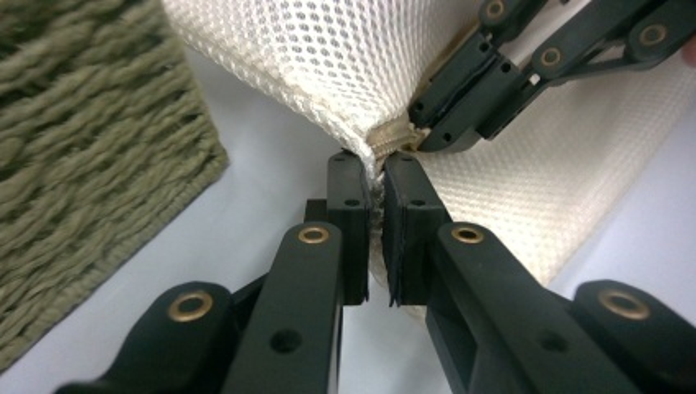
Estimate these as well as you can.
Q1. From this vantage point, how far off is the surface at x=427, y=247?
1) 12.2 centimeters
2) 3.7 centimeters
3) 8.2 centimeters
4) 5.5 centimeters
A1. 3

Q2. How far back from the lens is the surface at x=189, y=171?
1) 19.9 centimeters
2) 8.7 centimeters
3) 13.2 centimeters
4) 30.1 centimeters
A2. 3

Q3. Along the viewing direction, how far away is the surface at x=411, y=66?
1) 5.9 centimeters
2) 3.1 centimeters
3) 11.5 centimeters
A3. 3

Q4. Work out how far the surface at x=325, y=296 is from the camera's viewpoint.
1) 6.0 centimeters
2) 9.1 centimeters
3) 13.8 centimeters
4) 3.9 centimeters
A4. 1

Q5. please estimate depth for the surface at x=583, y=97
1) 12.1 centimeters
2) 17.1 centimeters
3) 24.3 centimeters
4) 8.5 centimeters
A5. 2

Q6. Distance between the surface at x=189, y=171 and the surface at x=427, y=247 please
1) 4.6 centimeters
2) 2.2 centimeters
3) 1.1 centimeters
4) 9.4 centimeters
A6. 4

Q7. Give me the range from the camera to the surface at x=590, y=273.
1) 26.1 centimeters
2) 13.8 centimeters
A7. 2

